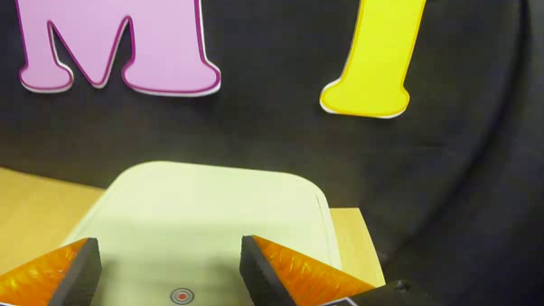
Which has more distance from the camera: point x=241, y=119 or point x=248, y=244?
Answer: Point x=241, y=119
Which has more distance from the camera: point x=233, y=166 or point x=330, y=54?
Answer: Point x=233, y=166
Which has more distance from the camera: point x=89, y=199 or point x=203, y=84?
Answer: Point x=89, y=199
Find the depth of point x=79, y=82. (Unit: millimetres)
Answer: Around 376 mm
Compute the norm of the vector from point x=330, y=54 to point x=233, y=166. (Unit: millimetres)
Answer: Around 275 mm
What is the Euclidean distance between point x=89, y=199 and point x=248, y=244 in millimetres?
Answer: Around 580 mm
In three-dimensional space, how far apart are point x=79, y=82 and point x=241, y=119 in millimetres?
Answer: Around 275 mm
